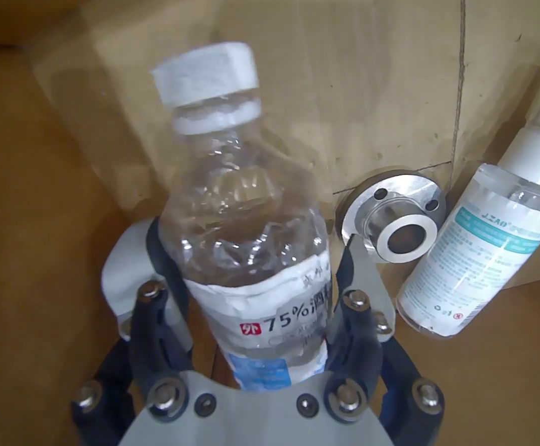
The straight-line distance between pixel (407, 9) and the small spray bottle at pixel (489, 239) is 10 cm.
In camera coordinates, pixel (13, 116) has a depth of 9 cm.
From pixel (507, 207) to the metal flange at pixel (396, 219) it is 4 cm.
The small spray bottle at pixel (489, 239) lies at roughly 11 cm from the camera.
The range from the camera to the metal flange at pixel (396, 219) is 12 cm.
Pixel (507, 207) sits 10 cm from the camera.
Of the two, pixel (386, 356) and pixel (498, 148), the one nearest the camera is pixel (386, 356).
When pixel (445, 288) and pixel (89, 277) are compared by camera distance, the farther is pixel (445, 288).
